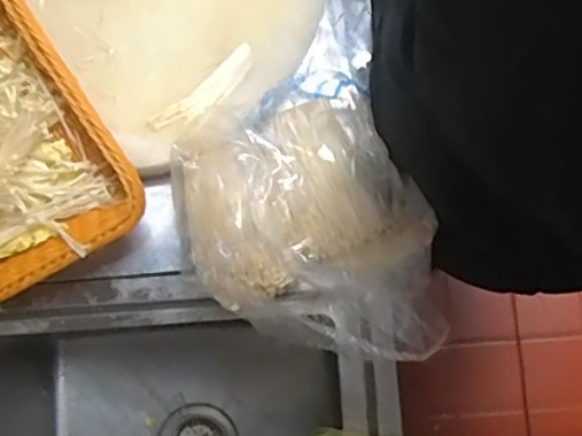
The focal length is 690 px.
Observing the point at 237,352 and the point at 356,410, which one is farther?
the point at 237,352

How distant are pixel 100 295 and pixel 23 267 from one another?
9.1cm

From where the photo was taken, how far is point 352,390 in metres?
0.748

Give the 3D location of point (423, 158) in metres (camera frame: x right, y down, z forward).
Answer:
(0.109, -0.049, 0.567)

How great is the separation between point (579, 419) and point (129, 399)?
99.8 cm

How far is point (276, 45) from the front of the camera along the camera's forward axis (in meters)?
0.718

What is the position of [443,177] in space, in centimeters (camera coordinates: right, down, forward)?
(12.3, -3.3, 55.1)

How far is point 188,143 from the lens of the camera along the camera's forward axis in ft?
2.175

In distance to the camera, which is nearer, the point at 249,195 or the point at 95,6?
the point at 249,195

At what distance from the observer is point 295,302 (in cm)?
74.0

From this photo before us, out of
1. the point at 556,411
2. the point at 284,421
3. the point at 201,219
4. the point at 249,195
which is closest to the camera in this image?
the point at 249,195

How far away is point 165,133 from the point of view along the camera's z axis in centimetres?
70.3

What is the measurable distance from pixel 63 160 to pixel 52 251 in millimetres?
90

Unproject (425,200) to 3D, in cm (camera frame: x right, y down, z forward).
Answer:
(12.3, -1.6, 62.8)

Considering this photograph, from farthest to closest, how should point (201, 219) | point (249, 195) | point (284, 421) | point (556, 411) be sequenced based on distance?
point (556, 411) → point (284, 421) → point (201, 219) → point (249, 195)

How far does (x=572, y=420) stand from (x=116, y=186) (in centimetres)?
120.6

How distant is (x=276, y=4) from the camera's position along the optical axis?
0.727 meters

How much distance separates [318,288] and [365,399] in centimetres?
13.2

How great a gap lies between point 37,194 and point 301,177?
0.269 metres

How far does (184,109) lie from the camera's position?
0.705 m

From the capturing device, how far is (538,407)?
1500 millimetres

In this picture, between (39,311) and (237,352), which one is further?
(237,352)

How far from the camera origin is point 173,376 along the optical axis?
39.42 inches
